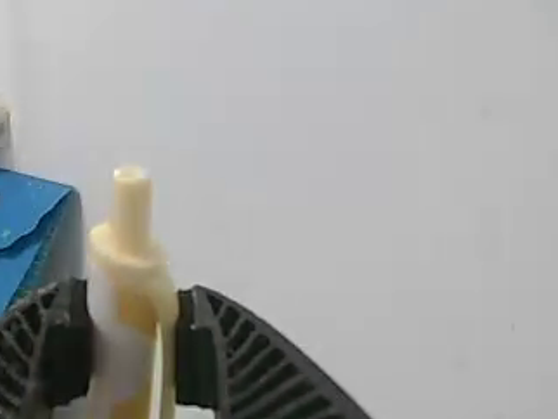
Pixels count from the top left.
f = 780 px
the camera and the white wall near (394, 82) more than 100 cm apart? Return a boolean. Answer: False
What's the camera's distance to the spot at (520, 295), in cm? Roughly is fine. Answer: Around 43 cm
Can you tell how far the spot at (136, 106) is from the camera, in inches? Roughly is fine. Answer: Around 21 in
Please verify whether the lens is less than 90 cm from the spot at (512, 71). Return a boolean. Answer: True
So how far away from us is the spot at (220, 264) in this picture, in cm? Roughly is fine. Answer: Around 52 cm
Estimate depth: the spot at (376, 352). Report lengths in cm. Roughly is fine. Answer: Around 47 cm
